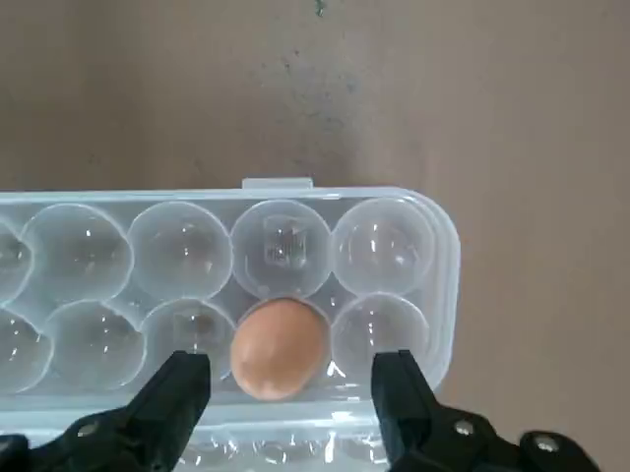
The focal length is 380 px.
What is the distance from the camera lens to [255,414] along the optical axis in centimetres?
19.2

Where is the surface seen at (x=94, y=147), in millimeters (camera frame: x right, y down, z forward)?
(-113, -47, 192)

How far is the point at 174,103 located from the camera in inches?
7.42

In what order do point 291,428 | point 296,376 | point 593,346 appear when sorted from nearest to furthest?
point 296,376 < point 291,428 < point 593,346

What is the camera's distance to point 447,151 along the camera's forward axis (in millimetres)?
198

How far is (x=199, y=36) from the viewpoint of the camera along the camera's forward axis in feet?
0.60

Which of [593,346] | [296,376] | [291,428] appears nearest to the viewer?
[296,376]

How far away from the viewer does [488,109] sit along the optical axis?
0.636ft

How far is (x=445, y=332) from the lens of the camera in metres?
0.18

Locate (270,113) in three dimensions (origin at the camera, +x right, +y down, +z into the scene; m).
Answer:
(-0.024, -0.064, 0.191)

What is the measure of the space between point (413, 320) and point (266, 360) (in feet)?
0.25

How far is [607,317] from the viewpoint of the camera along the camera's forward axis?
0.22m

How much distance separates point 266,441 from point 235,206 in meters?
0.13

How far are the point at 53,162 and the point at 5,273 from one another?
6.3 centimetres

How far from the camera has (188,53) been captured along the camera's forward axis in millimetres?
184

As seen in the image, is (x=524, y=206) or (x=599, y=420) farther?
(x=599, y=420)

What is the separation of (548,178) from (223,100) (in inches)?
6.88

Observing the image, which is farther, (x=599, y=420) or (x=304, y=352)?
(x=599, y=420)

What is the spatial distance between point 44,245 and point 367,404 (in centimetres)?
17.6

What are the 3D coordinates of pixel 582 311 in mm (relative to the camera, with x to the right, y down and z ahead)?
(154, 41, 219)

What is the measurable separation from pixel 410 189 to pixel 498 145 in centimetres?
5.1

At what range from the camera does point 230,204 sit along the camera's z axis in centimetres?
17.3

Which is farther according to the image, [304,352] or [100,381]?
[100,381]
